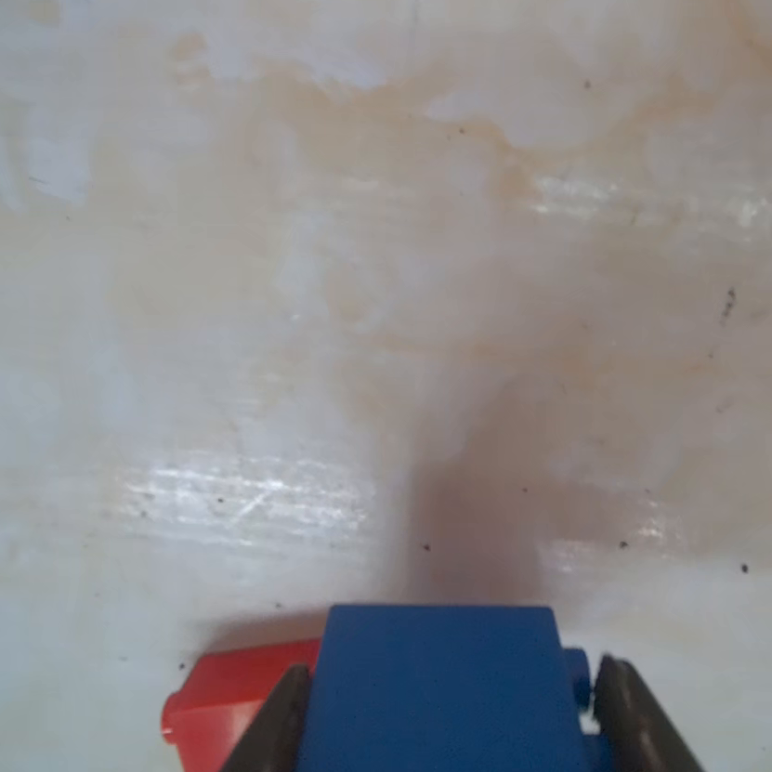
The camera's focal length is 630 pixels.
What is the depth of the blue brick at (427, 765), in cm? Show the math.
Actual span ~ 3.5 cm
Edge pixels: (297, 765), (590, 765)
Span in the image = 590 - 297 = 293 px
Depth = focal length * actual span / span in the image = 630 * 3.5 / 293 = 7.5 cm
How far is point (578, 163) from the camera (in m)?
0.114
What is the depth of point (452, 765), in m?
0.074
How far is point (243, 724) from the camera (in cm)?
12.2
